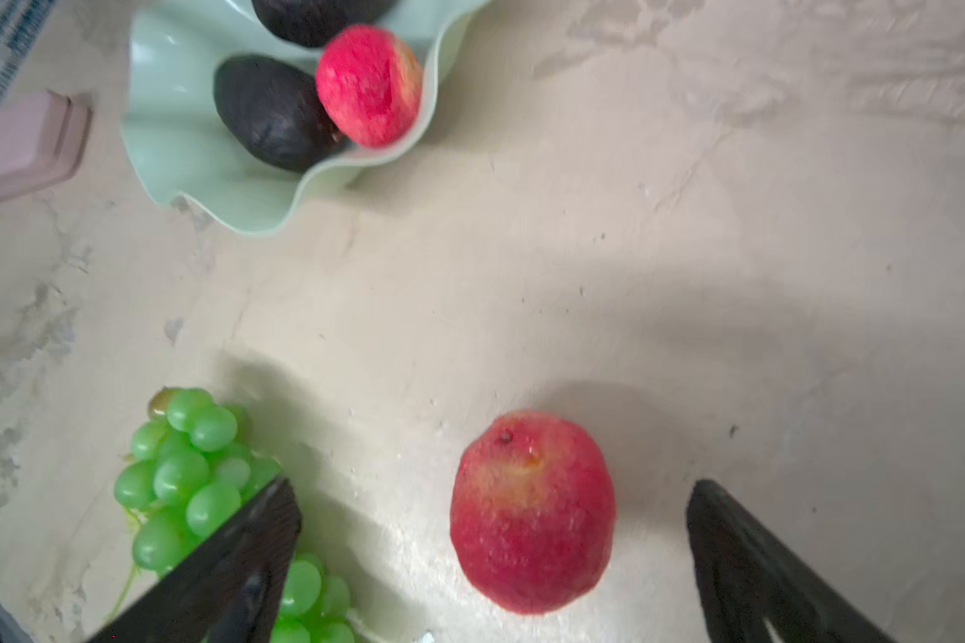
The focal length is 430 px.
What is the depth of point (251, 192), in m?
0.224
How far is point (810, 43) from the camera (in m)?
0.194
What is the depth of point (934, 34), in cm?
17.9
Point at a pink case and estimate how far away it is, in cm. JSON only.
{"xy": [8, 152], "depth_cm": 34.5}
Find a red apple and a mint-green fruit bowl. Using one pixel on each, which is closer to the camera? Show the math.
Red apple: at (534, 505), depth: about 13.3 cm
Mint-green fruit bowl: at (198, 25), depth: about 27.3 cm
Comparison: 13.3 < 27.3
Closer to the camera: red apple
